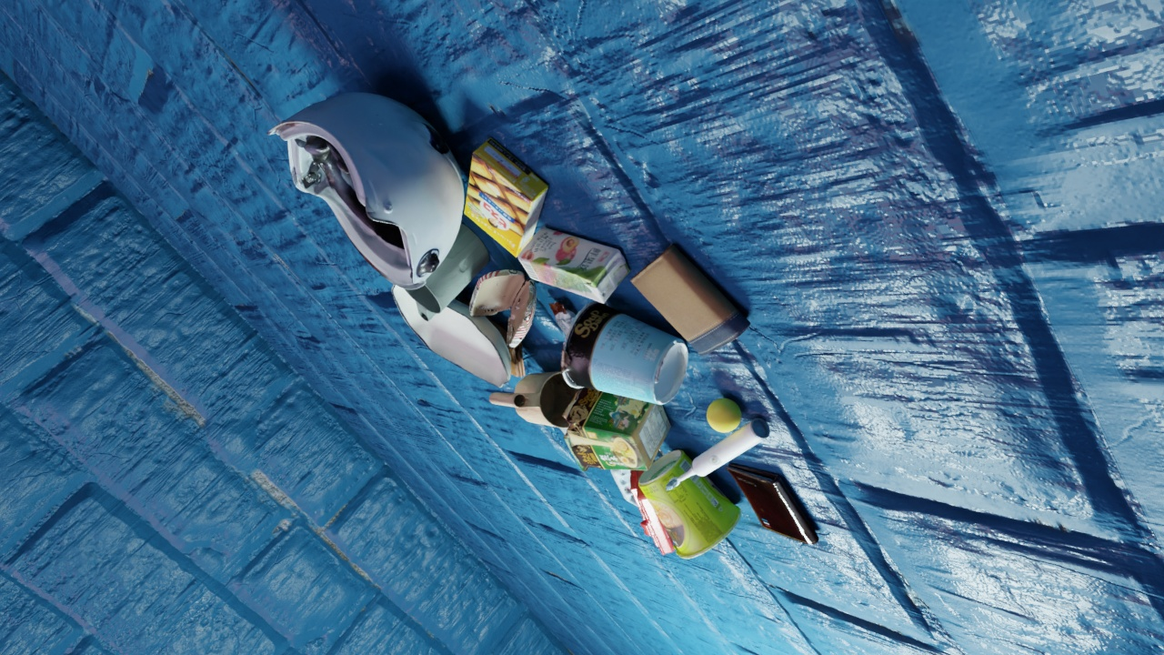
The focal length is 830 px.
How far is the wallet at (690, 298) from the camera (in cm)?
86.1
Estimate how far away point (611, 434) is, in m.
1.084
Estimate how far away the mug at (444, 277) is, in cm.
115.0
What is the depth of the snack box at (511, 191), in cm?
96.2
